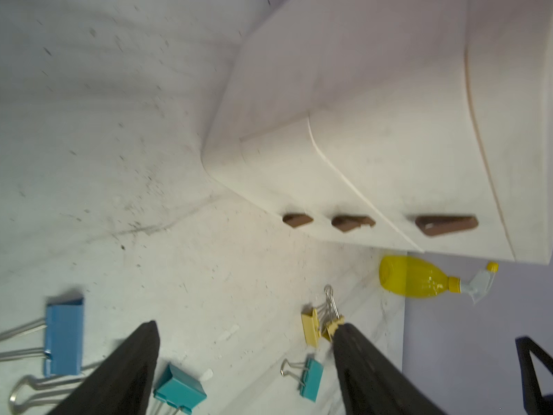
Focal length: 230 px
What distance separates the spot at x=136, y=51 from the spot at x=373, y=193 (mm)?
257 mm.
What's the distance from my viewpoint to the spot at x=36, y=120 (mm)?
162 mm.
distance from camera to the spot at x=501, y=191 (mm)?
160 mm.
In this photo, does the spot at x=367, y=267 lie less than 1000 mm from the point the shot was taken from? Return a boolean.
True
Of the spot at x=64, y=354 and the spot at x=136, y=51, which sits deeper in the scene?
The spot at x=136, y=51.
